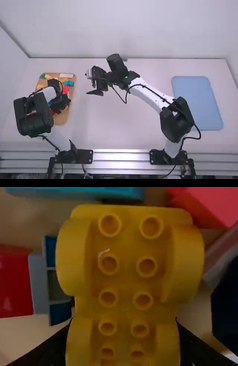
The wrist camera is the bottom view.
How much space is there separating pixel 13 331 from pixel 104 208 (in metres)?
0.111

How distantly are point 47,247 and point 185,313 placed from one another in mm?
89

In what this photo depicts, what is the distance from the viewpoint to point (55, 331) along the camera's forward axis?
10.5 centimetres

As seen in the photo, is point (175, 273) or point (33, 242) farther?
point (33, 242)

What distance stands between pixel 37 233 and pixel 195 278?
87 millimetres

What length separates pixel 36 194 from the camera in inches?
2.70

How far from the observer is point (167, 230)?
61mm

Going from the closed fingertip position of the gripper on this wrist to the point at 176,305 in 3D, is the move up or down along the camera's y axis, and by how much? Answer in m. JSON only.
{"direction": "up", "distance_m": 0.021}

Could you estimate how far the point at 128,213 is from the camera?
62 mm

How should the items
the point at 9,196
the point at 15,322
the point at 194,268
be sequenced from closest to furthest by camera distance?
the point at 194,268, the point at 9,196, the point at 15,322

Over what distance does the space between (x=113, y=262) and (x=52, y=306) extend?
44mm

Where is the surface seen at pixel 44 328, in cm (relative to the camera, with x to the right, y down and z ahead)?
(-5.7, 3.7, 10.5)

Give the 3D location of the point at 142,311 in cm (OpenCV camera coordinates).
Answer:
(1.0, 1.7, 7.1)

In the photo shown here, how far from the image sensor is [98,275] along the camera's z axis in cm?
6.6

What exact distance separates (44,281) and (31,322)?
0.052 m

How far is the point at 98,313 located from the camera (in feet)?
0.238

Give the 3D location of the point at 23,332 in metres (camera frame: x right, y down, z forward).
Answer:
(-0.074, 0.041, 0.108)

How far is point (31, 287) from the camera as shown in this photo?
0.239ft

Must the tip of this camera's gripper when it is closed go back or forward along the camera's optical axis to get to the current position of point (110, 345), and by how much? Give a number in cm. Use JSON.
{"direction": "back", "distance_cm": 2.2}

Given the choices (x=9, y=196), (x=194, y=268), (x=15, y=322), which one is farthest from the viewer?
(x=15, y=322)

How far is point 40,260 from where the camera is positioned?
70 mm

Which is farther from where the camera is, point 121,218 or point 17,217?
point 17,217

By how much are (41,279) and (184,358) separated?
0.284 ft

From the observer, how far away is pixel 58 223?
82 mm

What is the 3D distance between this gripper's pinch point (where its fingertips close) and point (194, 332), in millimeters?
49

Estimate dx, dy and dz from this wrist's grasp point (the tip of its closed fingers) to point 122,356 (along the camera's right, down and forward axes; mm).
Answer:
(0, 7, -19)
